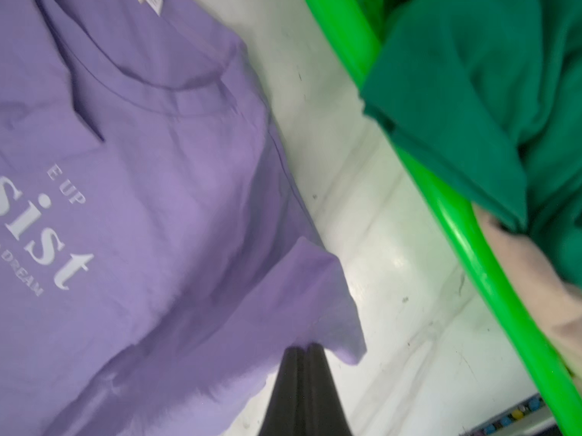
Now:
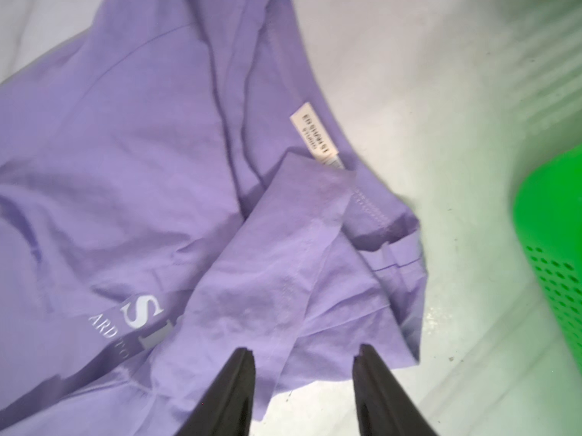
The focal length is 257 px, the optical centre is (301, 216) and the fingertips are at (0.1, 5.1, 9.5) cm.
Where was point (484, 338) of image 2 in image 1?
[343, 168]
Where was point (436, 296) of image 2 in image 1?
[289, 134]
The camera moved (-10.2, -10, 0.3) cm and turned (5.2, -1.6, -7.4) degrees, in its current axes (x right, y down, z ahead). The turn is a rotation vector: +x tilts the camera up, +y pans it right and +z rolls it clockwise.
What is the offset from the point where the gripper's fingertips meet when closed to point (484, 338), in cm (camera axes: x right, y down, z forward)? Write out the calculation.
Match in image 1: (343, 168)
Lens distortion: small, but non-square pixels can throw off triangulation
Estimated depth ≈ 20.1 cm
Right of the camera ≈ 14.3 cm
Down from the camera ≈ 8.9 cm
Offset = (right, down, depth) − fingertips = (14.3, 8.9, 20.1) − (0.1, 5.1, 9.5) = (14.2, 3.8, 10.6) cm
Between the fingers? no
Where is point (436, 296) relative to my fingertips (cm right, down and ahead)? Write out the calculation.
Match in image 1: (289, 134)
Lens distortion: small, but non-square pixels can throw off triangulation
Estimated depth ≈ 20.0 cm
Right of the camera ≈ 10.5 cm
Down from the camera ≈ 5.8 cm
Offset = (right, down, depth) − fingertips = (10.5, 5.8, 20.0) − (0.1, 5.1, 9.5) = (10.4, 0.7, 10.5) cm
Between the fingers? no
